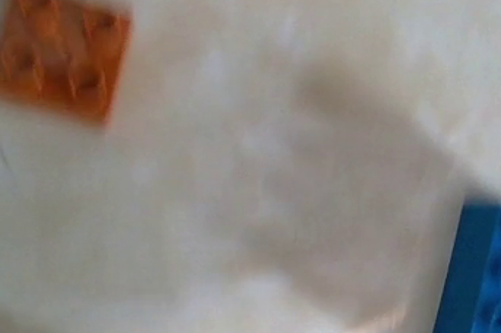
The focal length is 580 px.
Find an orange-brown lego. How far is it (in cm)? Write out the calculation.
Pixel: (62, 46)
Endpoints: (1, 36), (119, 68)
Apparent size = √((119 - 1)² + (68 - 36)²) = 122 px
Physical size ≈ 3.0 cm
Depth = focal length · physical size / apparent size = 580 · 3.0 / 122 = 14.3 cm
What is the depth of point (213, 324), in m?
0.18
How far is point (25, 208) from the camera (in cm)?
16.3
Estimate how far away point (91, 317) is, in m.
0.17
